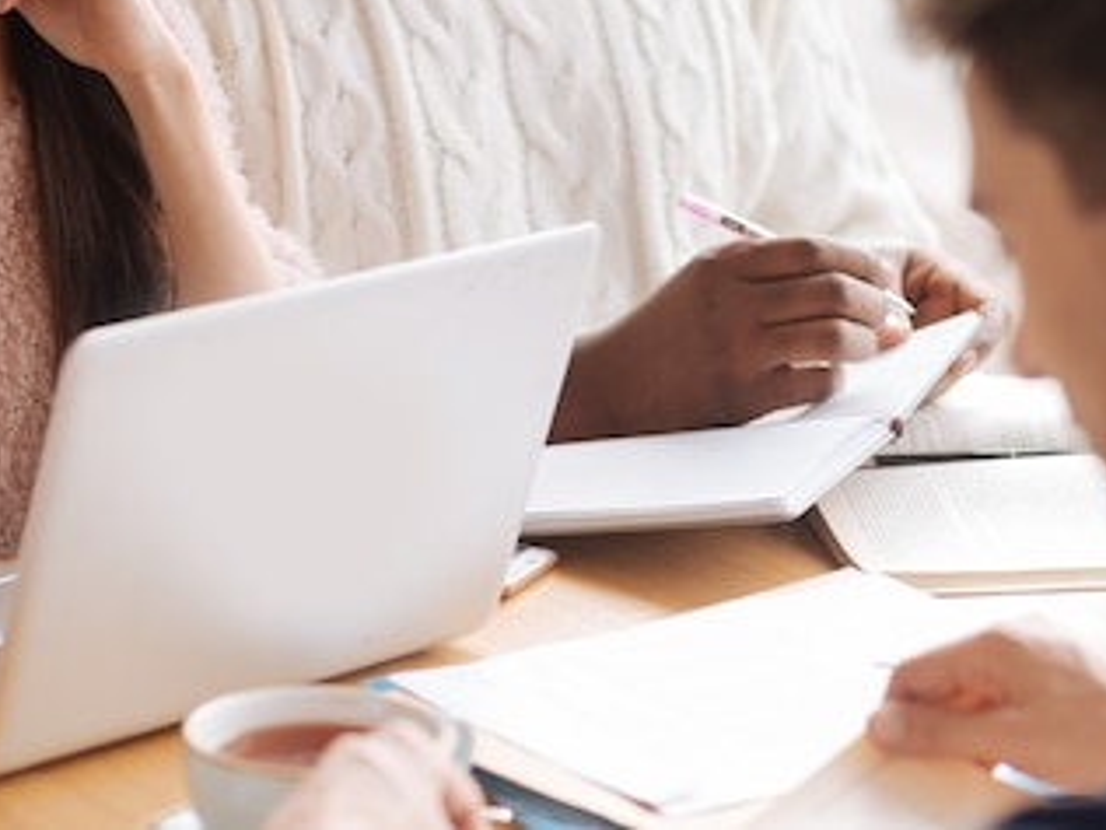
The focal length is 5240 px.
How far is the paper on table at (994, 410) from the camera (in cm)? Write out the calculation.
Opposite edges: (878, 453), (1086, 443)
Physical size ≈ 9.7 cm
Size in the image = √((1086 - 878)² + (453 - 443)²) = 208 px
Depth = focal length · physical size / size in the image = 5240 · 9.7 / 208 = 244.4 cm
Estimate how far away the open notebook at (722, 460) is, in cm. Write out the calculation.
Opposite edges: (530, 486), (973, 343)
Physical size ≈ 20.9 cm
Size in the image = √((973 - 530)² + (486 - 343)²) = 466 px
Depth = focal length · physical size / size in the image = 5240 · 20.9 / 466 = 235.0 cm
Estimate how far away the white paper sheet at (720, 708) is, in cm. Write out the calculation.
Opposite edges: (476, 741), (975, 623)
Physical size ≈ 21.0 cm
Size in the image = √((975 - 476)² + (741 - 623)²) = 513 px
Depth = focal length · physical size / size in the image = 5240 · 21.0 / 513 = 214.5 cm
